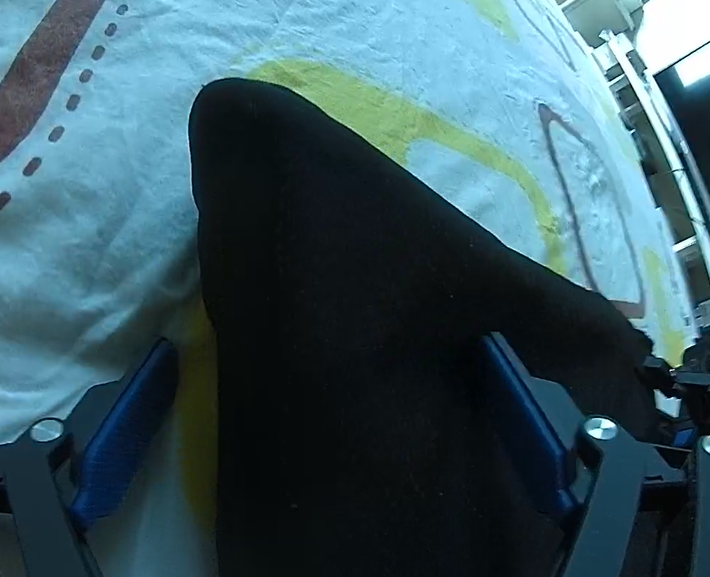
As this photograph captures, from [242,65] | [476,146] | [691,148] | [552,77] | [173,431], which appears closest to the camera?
[173,431]

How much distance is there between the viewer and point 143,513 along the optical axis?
8.5 centimetres

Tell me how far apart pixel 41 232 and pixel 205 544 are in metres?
0.085

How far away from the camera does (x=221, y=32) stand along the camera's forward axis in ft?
0.471

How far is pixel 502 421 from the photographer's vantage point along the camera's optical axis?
0.103m

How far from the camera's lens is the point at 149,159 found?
11.2cm

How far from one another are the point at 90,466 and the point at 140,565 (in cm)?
3.8

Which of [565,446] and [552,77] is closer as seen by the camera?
[565,446]

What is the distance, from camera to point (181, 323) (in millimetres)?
106

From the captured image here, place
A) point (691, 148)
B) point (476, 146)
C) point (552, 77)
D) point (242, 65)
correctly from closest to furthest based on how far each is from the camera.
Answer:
point (242, 65)
point (476, 146)
point (552, 77)
point (691, 148)

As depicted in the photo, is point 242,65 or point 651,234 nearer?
point 242,65

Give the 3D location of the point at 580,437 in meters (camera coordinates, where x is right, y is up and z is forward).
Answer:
(0.044, -0.030, 0.076)

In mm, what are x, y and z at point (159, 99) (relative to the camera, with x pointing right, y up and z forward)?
(-60, 57, 118)

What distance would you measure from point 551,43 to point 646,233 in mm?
340

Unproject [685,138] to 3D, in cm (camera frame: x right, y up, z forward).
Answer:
(142.7, 56.7, 144.1)

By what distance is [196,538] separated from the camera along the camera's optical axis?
0.299ft

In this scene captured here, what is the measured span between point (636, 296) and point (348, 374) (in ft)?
1.448

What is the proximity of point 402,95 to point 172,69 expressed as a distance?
0.125 meters

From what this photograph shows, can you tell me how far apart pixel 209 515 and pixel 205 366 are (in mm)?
39

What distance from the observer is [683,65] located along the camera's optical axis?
1451 mm

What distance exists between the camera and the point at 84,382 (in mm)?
86

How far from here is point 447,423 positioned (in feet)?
0.356
